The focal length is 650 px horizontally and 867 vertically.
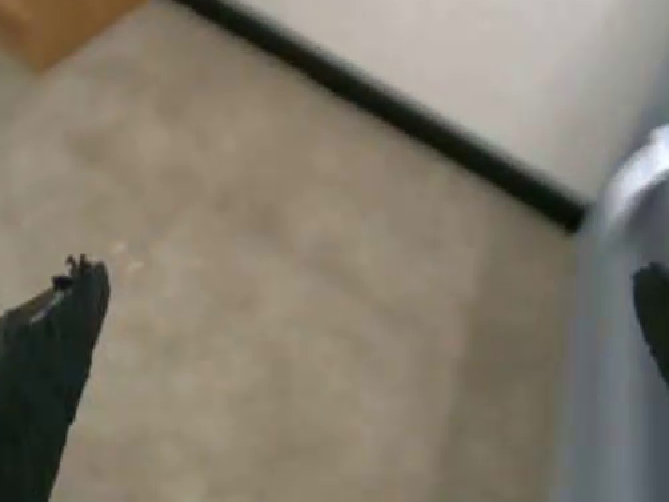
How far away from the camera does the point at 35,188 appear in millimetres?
806

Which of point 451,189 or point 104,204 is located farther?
point 451,189

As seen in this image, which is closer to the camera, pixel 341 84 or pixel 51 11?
pixel 51 11

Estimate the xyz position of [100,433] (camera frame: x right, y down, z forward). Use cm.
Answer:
(-23.4, 13.7, 63.3)

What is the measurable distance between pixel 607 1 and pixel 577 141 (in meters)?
0.17

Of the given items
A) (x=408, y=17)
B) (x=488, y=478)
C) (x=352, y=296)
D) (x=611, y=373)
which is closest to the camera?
(x=611, y=373)

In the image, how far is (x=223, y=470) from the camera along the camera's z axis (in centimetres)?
65.0

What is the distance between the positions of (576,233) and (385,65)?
39.0 cm

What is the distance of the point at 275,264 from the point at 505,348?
1.089ft

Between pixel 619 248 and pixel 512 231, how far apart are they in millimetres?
393

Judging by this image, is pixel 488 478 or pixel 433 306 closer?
pixel 488 478

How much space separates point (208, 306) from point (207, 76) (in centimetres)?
40.7

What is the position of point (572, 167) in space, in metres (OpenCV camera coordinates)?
(0.395, -0.104, 1.081)

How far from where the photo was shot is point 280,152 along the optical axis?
1.01 meters

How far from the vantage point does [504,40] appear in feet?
3.41

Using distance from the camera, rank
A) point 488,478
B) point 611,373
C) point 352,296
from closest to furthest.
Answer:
point 611,373 → point 488,478 → point 352,296

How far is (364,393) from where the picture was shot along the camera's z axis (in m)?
0.77

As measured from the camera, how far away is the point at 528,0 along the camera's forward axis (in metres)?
1.00

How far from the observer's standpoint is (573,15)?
0.99 m

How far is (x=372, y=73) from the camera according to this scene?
1.13m

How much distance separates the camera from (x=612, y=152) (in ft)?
3.45

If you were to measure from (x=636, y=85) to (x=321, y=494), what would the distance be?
695 mm

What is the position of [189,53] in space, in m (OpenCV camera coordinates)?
(-0.247, -0.252, 1.105)
